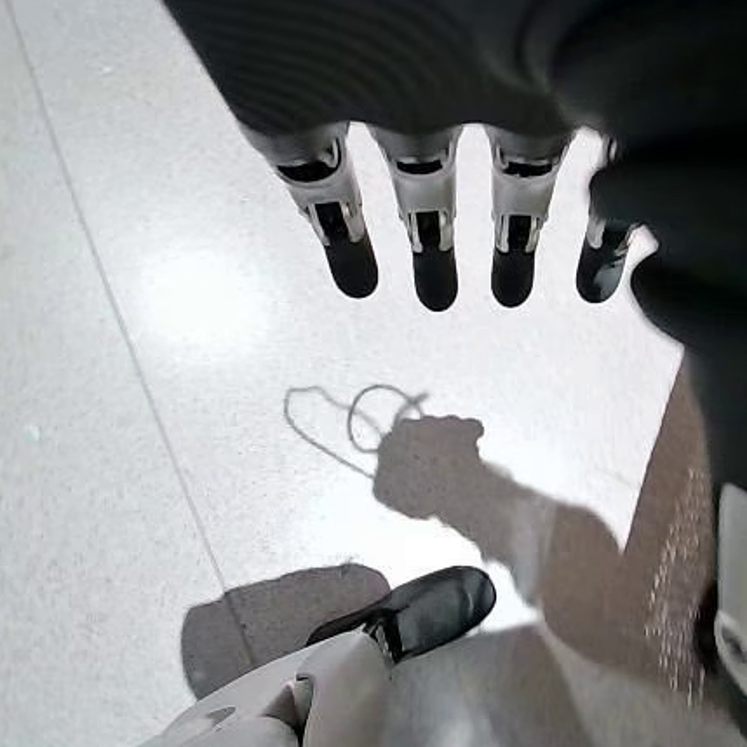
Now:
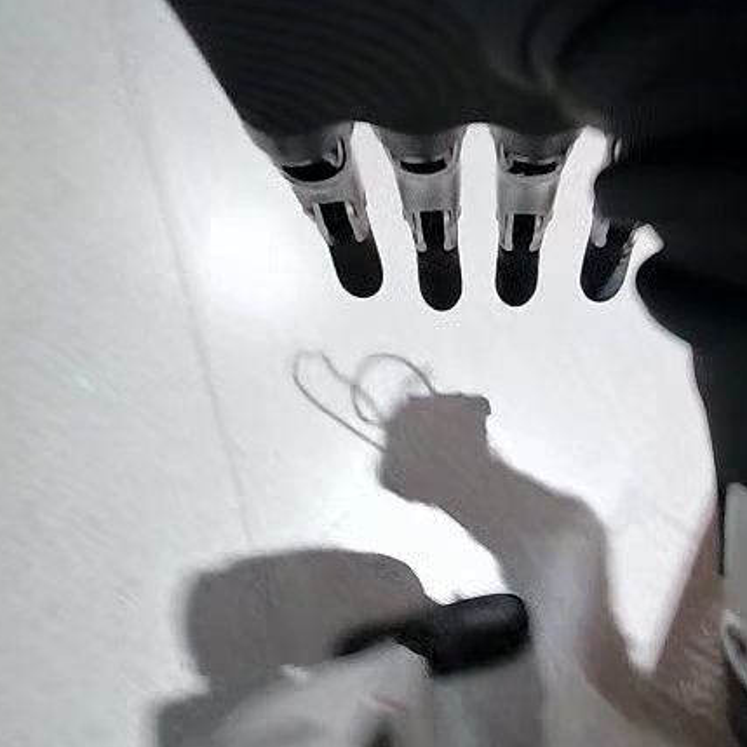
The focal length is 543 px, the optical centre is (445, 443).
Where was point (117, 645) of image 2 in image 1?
[91, 683]
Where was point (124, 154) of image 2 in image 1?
[52, 209]
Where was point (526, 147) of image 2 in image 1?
on the gripper
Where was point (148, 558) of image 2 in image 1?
[113, 592]
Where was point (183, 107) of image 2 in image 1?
[105, 159]
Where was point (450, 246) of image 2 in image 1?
on the gripper
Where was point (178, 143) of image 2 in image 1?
[103, 193]
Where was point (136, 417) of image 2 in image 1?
[88, 456]
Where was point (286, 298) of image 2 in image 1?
[223, 324]
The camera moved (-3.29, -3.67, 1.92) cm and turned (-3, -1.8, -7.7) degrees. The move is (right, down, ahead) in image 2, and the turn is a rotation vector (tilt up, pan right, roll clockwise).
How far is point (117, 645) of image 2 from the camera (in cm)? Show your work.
Same point in image 1: (91, 683)
Lens distortion: small
Corrected for the turn = (91, 683) rotated by (3, 1.8, 7.7) degrees = (95, 599)
Parallax in y = 599 - 645 = -46 px
Pixels from centre = 599 - 443 = 156 px
Depth = (focal length × move down - pixels from centre × move ahead) / parallax = (543 × (-3.67) - 156 × 1.92) / (-46) = (-1992.81 - 299.52) / (-46) = -2292.33 / (-46) = 49.8 cm
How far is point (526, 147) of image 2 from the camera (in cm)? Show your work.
Same point in image 1: it moves with the camera, so can't triangulate
Estimated depth ≈ 12.0 cm
